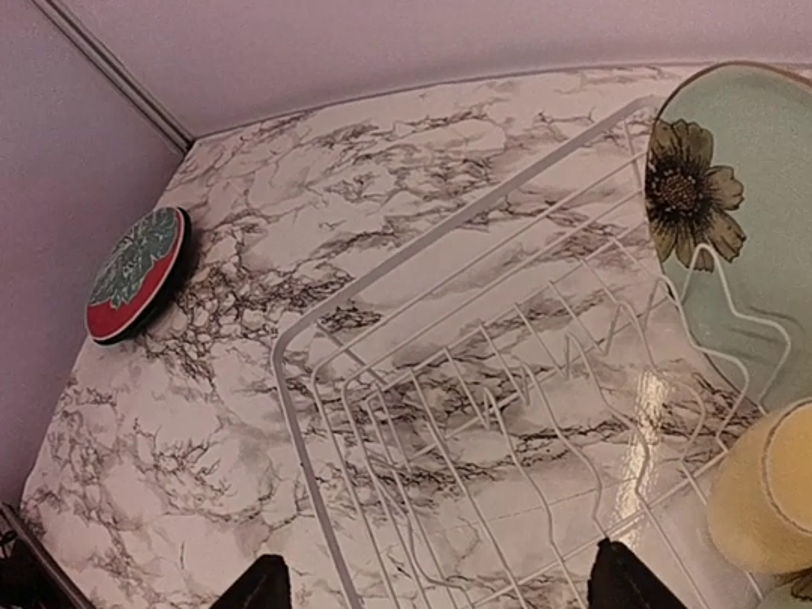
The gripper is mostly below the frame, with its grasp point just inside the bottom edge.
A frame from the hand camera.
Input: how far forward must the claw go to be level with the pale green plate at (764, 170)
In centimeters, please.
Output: 15.7 cm.
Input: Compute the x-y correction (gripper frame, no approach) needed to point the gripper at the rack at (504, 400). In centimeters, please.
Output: 5.4 cm right, 12.5 cm down.
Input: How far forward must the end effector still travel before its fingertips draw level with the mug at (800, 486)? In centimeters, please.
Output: 4.9 cm.
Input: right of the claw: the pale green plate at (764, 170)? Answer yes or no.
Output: Yes.
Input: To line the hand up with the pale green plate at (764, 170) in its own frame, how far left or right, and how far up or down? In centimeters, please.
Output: 16.2 cm right, 6.0 cm up.
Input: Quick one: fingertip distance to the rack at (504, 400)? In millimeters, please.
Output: 276 mm.
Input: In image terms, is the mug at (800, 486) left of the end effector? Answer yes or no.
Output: No.
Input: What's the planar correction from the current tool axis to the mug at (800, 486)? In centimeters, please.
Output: 14.0 cm right, 3.7 cm down.
